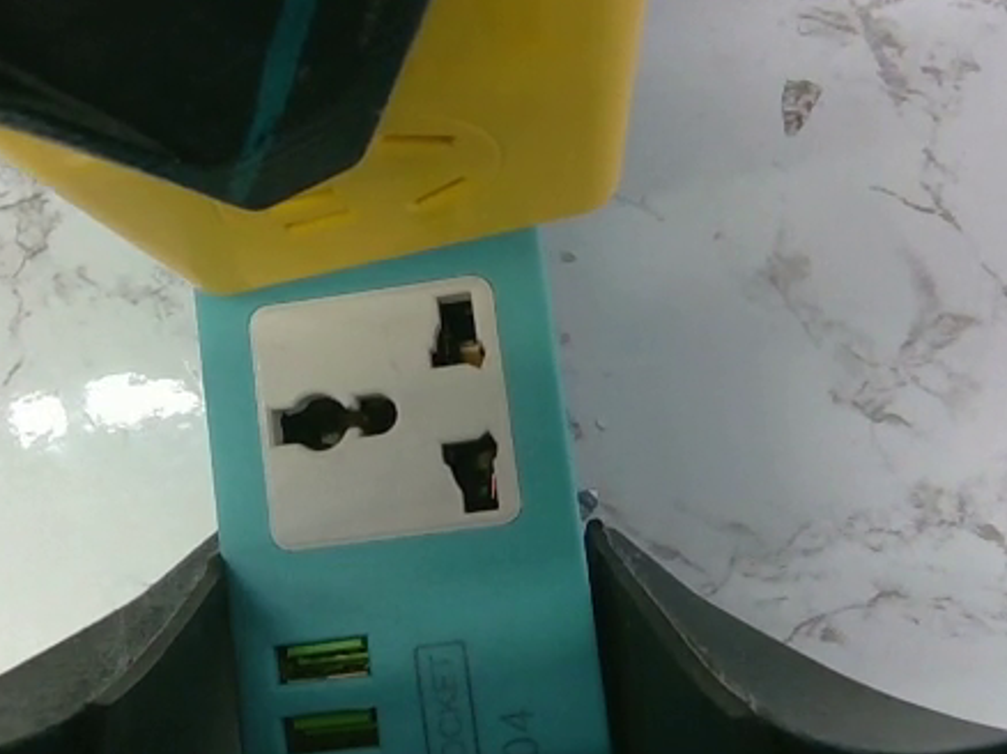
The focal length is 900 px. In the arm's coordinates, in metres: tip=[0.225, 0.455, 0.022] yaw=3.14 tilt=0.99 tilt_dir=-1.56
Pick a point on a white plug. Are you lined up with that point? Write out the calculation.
White plug: at (382, 391)
Going straight down, the gripper lands at: (425, 552)
Error right in the picture: about -0.005 m
Error up in the picture: about 0.022 m
Picture right, in the arm's axes = (cos(yaw), sin(yaw)) = (cos(3.14), sin(3.14)) = (-1.000, 0.002)
Picture up, in the arm's axes = (-sin(yaw), cos(yaw)) = (-0.002, -1.000)
Move = error right * picture right + error up * picture up = -0.005 * (-1.000, 0.002) + 0.022 * (-0.002, -1.000) = (0.005, -0.022) m
New position = tip + move = (0.225, 0.455) + (0.005, -0.022) = (0.230, 0.433) m
Distance to move = sqrt(0.005^2 + (-0.022)^2) = 0.023 m
Lined up (within 0.02 m)? 0.023 >= 0.02, so no
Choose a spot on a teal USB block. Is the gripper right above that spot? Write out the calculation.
Teal USB block: at (428, 734)
Going straight down, the gripper lands at: (425, 552)
Error right in the picture: about 0.001 m
Error up in the picture: about -0.023 m
Picture right, in the arm's axes = (cos(yaw), sin(yaw)) = (cos(3.14), sin(3.14)) = (-1.000, 0.002)
Picture up, in the arm's axes = (-sin(yaw), cos(yaw)) = (-0.002, -1.000)
Move = error right * picture right + error up * picture up = 0.001 * (-1.000, 0.002) + (-0.023) * (-0.002, -1.000) = (-0.001, 0.023) m
New position = tip + move = (0.225, 0.455) + (-0.001, 0.023) = (0.224, 0.478) m
Distance to move = sqrt((-0.001)^2 + 0.023^2) = 0.023 m
Lined up (within 0.02 m)? 0.023 >= 0.02, so no
